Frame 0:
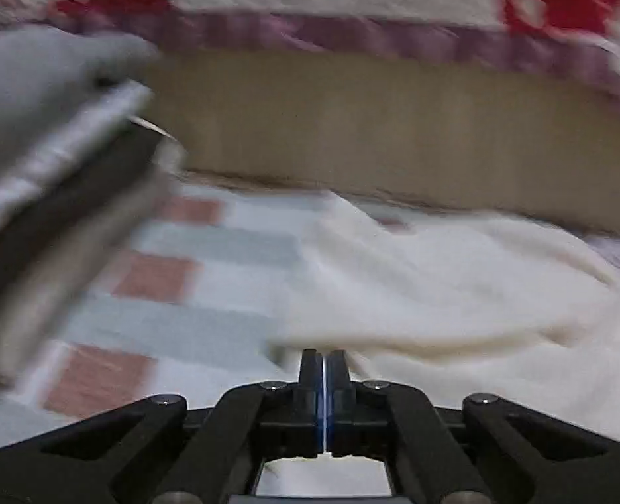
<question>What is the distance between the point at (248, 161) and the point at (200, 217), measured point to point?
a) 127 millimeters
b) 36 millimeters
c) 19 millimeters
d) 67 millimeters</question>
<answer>a) 127 millimeters</answer>
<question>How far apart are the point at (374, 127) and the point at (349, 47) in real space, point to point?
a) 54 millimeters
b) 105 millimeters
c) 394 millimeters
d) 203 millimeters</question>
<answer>b) 105 millimeters</answer>
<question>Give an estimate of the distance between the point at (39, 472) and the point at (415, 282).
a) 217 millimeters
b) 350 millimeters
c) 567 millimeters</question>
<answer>b) 350 millimeters</answer>
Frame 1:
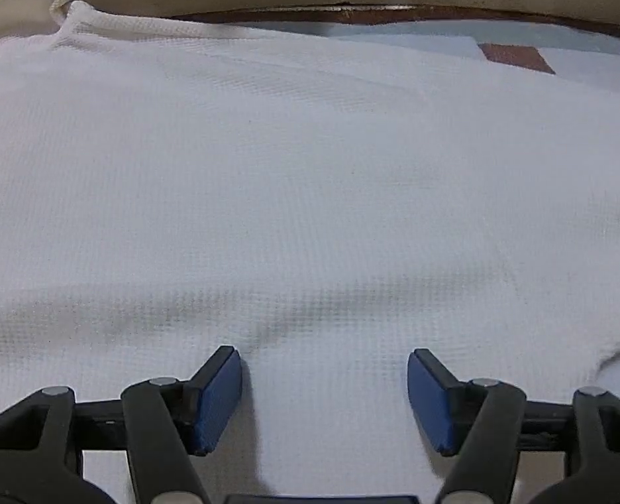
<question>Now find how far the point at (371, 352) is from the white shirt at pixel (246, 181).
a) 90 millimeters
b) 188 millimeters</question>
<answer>a) 90 millimeters</answer>
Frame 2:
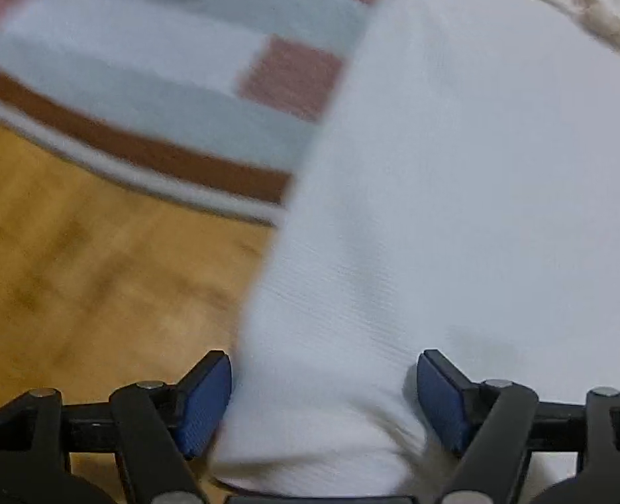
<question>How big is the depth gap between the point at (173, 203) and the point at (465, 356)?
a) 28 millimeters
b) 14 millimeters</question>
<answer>a) 28 millimeters</answer>
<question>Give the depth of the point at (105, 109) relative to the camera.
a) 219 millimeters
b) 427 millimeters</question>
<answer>a) 219 millimeters</answer>
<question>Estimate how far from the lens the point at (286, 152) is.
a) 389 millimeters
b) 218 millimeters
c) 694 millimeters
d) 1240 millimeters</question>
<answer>b) 218 millimeters</answer>
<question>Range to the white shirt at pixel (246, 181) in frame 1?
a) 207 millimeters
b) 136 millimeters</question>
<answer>a) 207 millimeters</answer>
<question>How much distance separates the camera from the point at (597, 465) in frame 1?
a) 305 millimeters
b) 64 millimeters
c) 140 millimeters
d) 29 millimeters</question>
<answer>b) 64 millimeters</answer>
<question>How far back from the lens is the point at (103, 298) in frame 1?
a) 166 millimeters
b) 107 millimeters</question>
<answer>a) 166 millimeters</answer>
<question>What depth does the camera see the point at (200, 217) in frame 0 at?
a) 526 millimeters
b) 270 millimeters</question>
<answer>a) 526 millimeters</answer>
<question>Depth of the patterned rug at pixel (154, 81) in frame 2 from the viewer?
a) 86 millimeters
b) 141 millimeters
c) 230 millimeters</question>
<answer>c) 230 millimeters</answer>
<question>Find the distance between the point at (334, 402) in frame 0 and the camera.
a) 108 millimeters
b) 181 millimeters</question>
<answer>a) 108 millimeters</answer>
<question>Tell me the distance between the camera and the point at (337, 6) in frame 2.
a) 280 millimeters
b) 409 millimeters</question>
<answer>a) 280 millimeters</answer>
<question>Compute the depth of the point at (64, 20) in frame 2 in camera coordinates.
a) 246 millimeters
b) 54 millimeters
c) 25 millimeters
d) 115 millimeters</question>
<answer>a) 246 millimeters</answer>
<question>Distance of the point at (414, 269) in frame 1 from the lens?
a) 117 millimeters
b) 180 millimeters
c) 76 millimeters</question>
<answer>b) 180 millimeters</answer>
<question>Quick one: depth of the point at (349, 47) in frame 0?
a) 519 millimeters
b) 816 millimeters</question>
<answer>a) 519 millimeters</answer>
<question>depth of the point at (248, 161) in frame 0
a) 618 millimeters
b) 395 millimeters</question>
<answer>a) 618 millimeters</answer>
